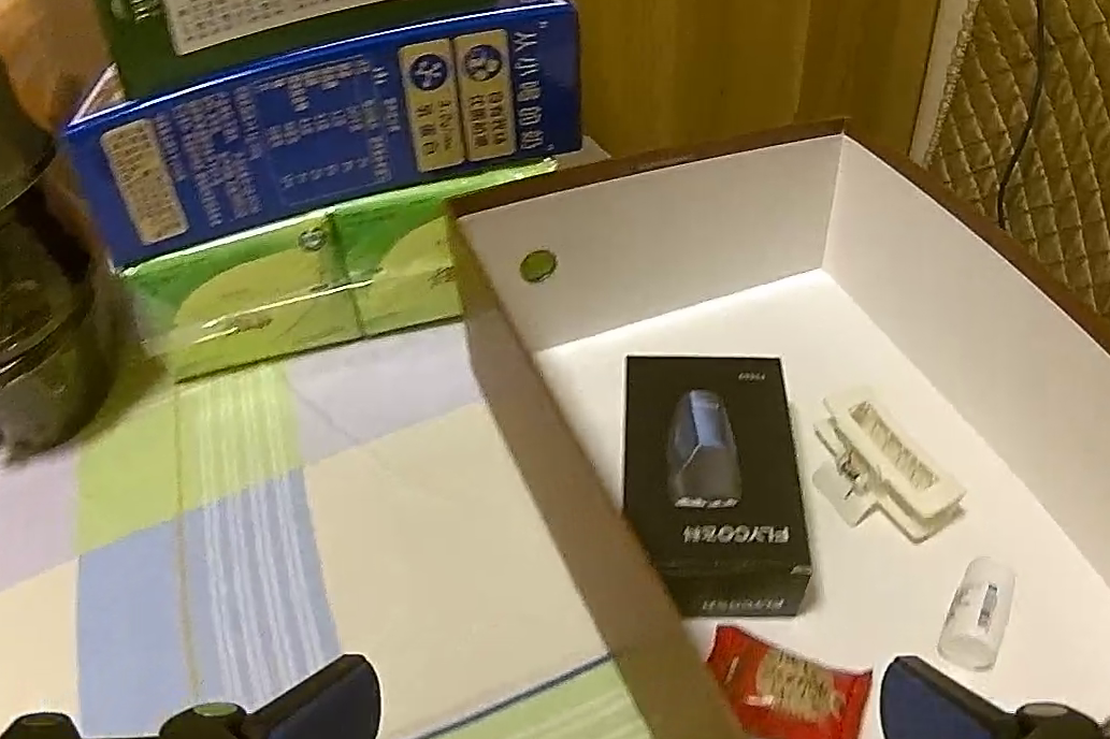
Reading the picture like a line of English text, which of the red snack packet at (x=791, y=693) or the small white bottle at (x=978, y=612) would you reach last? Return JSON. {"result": "the small white bottle"}
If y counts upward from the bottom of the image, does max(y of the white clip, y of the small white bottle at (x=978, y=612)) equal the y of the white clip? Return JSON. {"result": "yes"}
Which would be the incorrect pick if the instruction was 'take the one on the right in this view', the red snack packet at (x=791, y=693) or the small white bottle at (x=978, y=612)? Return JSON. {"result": "the red snack packet"}
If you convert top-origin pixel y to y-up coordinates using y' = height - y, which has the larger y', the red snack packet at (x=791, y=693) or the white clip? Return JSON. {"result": "the white clip"}
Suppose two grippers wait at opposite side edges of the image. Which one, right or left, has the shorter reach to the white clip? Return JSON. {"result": "right"}
